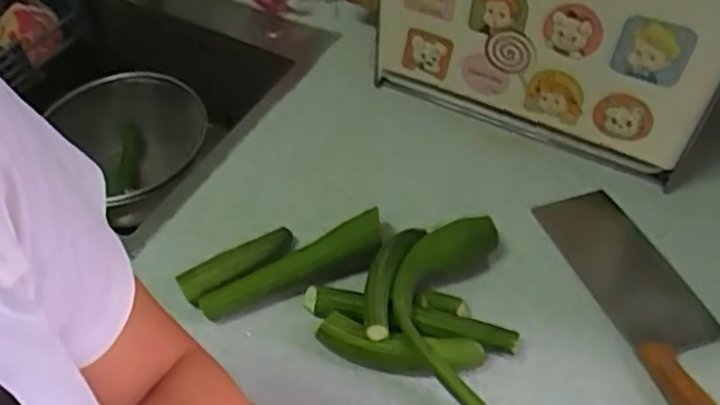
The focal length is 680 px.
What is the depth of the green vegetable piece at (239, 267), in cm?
69.3
